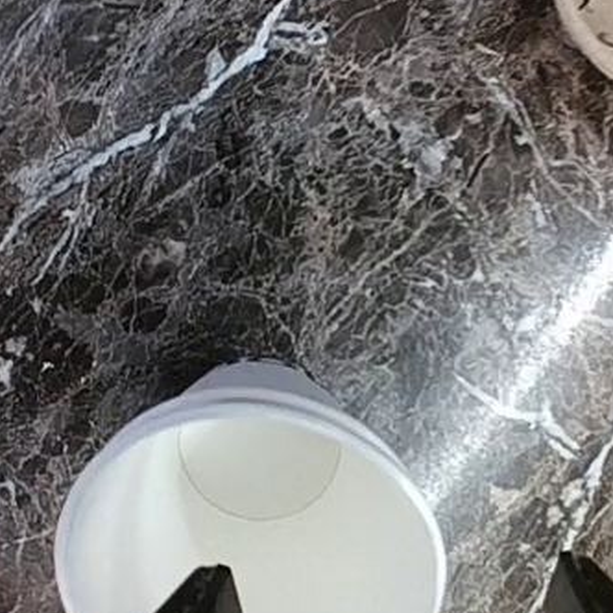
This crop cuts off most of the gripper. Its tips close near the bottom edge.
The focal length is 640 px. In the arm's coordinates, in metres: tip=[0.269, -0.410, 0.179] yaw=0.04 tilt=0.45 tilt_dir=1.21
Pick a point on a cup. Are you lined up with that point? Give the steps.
Cup: at (250, 477)
Going straight down, the gripper lands at: (317, 393)
Gap right in the picture ≈ -0.029 m
Gap up in the picture ≈ -0.034 m
Picture right, in the arm's axes = (cos(yaw), sin(yaw)) = (cos(0.04), sin(0.04)) = (0.999, 0.040)
Picture up, in the arm's axes = (-sin(yaw), cos(yaw)) = (-0.040, 0.999)
Move = gap right × picture right + gap up × picture up = -0.029 × (0.999, 0.040) + (-0.034) × (-0.040, 0.999) = (-0.028, -0.035) m
Goal = tip + move = (0.269, -0.410) + (-0.028, -0.035) = (0.241, -0.445) m
Distance to move = √((-0.028)² + (-0.035)²) = 0.045 m
Lined up (within 0.02 m)? 0.045 ≥ 0.02, so no
